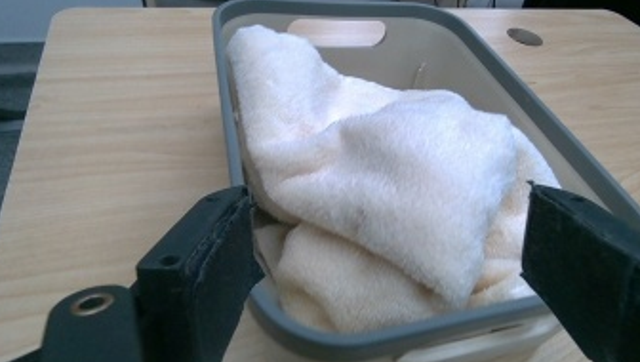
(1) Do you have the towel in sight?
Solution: Yes.
